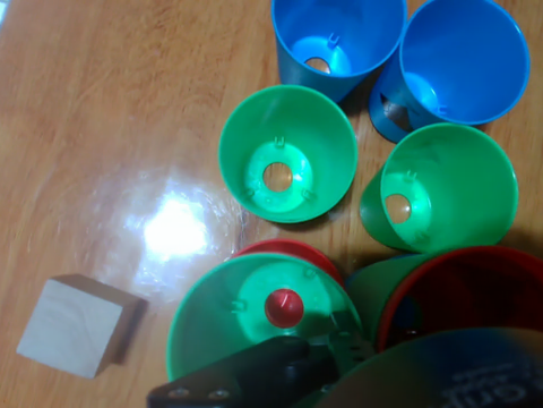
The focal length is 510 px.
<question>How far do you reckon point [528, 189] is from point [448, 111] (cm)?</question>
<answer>Going straight from point [528, 189] to point [448, 111] covers 8.9 cm.</answer>
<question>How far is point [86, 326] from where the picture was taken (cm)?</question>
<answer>Point [86, 326] sits 30.5 cm from the camera.</answer>
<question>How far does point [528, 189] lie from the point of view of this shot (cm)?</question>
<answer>The estimated depth of point [528, 189] from the camera is 38.2 cm.</answer>
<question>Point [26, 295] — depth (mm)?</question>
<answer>Looking through the camera, point [26, 295] is about 355 mm away.</answer>
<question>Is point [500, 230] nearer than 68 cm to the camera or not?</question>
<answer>Yes</answer>
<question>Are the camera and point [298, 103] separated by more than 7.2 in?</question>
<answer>Yes</answer>
